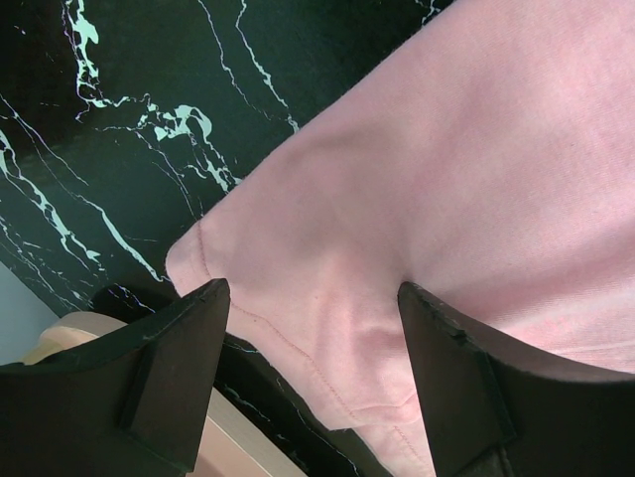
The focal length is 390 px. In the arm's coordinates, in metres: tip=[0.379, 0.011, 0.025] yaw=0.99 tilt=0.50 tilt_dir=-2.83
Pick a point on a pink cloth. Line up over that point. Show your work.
Pink cloth: pixel (468, 174)
Where the gripper would land: (320, 283)
Error right in the picture ~ 0.046 m
Error up in the picture ~ 0.053 m
Picture right, in the arm's axes = (cos(yaw), sin(yaw)) = (cos(0.99), sin(0.99)) = (0.549, 0.836)
Picture up, in the arm's axes = (-sin(yaw), cos(yaw)) = (-0.836, 0.549)
Move = error right * picture right + error up * picture up = 0.046 * (0.549, 0.836) + 0.053 * (-0.836, 0.549) = (-0.019, 0.068) m
New position = tip + move = (0.379, 0.011) + (-0.019, 0.068) = (0.360, 0.079) m
Length of the move = sqrt((-0.019)**2 + 0.068**2) = 0.071 m
Lined up already (within 0.02 m)? 0.071 >= 0.02, so no
